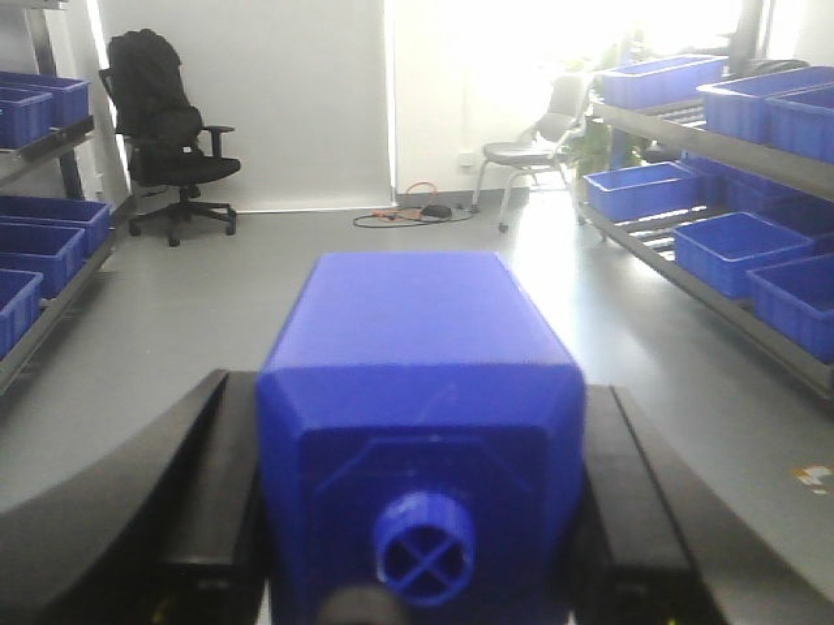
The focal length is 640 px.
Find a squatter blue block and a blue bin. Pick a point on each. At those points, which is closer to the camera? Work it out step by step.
Squatter blue block: pixel (421, 396), depth ~ 7.6 cm
Blue bin: pixel (18, 285), depth ~ 227.7 cm
Comparison: 7.6 < 227.7
Closer to the camera: squatter blue block
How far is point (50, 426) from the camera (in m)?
2.082
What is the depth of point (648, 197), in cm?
309.4
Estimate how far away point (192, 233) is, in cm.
403.0
